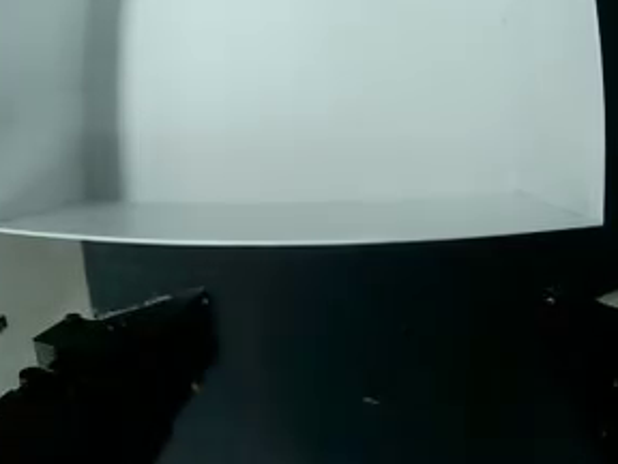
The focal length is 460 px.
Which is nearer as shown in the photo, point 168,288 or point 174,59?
point 174,59

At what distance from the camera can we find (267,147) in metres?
0.347

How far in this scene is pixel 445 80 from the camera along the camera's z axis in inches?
12.50

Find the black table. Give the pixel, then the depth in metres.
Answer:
(387,344), 0.368 metres

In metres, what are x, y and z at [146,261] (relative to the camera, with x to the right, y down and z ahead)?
(-0.142, 0.030, 0.383)

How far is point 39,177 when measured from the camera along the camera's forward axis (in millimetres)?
316

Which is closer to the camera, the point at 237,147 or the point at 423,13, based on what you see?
the point at 423,13

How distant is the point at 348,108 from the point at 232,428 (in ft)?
1.029

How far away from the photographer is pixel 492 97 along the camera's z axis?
315 millimetres

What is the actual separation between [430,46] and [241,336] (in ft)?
0.931

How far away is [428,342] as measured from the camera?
0.363m

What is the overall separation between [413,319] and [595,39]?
254mm

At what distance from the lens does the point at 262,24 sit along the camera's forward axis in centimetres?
32.8

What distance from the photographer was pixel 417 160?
1.094 feet

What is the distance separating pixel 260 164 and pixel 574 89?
233 mm

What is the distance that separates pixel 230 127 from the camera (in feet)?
1.143

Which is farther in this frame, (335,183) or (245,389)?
(245,389)

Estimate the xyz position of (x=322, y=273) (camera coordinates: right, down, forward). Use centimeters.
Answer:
(1.1, 3.4, 36.2)
